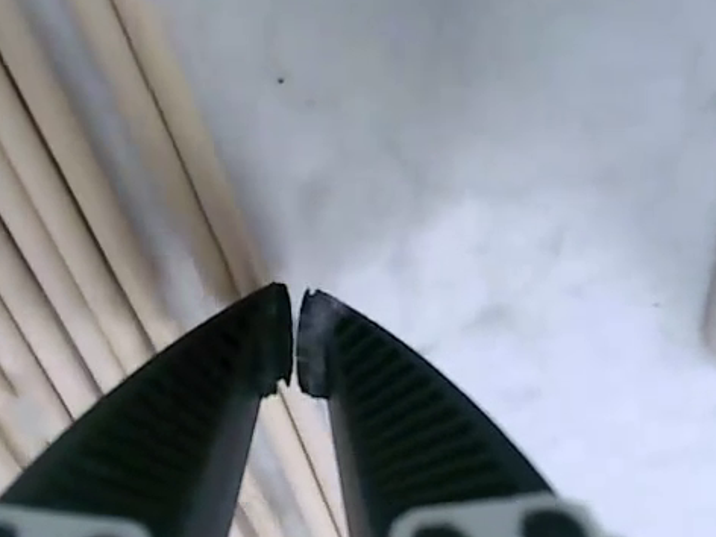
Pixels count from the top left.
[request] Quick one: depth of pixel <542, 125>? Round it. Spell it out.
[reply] six inches
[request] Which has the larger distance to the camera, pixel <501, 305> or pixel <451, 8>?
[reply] pixel <501, 305>
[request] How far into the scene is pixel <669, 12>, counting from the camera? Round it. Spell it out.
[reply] six inches
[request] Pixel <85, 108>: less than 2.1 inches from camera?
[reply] nope
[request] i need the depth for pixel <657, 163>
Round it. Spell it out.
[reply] six inches
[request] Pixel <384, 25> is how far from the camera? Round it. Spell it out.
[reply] five inches
